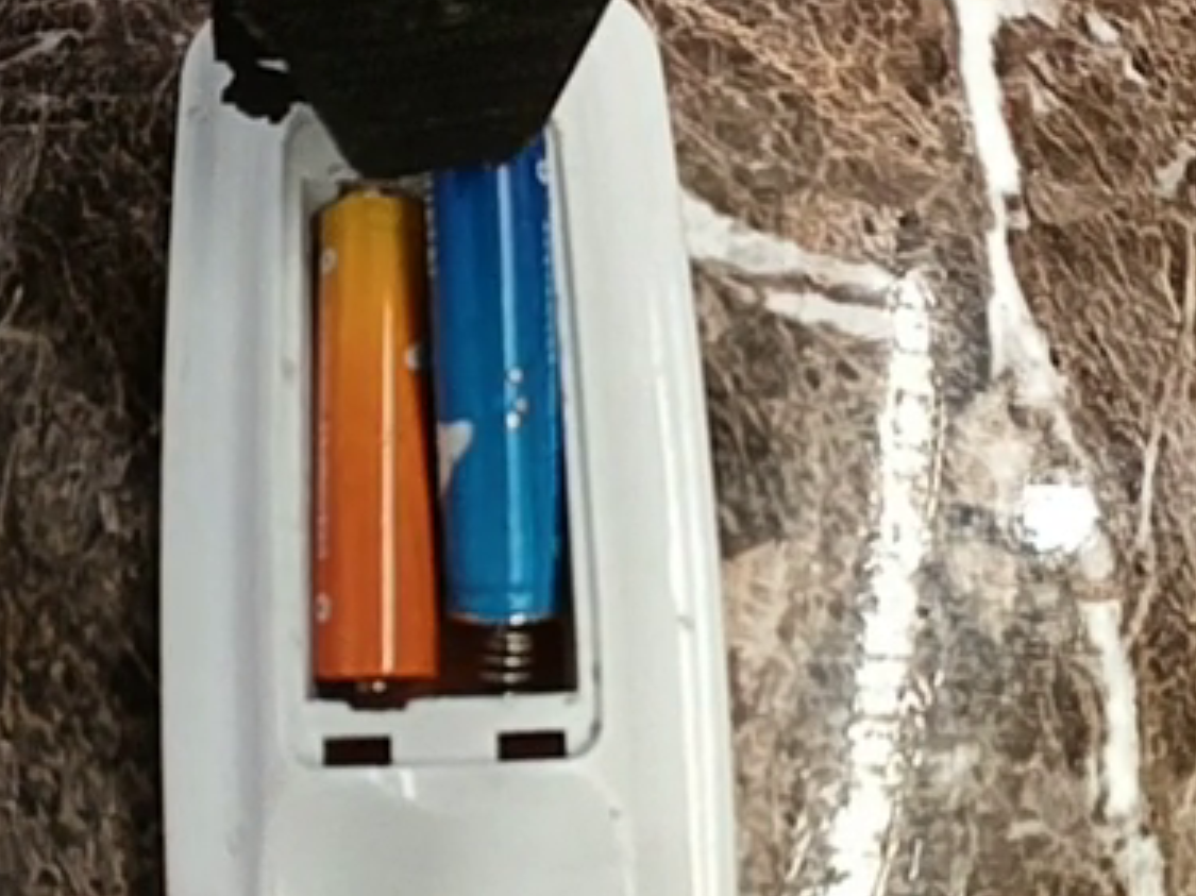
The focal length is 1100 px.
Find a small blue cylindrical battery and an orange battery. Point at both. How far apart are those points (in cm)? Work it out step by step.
Small blue cylindrical battery: pixel (489, 212), depth ≈ 9.1 cm
Orange battery: pixel (371, 444), depth ≈ 8.9 cm
Gap across the image ≈ 2.2 cm
Depth gap = 9.1 − 8.9 = 0.2 cm
Straight-line distance = √(gap across the image² + depth gap²) = √(2.2² + 0.2²) = 2.2 cm
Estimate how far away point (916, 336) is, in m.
0.11
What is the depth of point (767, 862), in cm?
9.9
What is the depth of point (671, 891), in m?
0.08
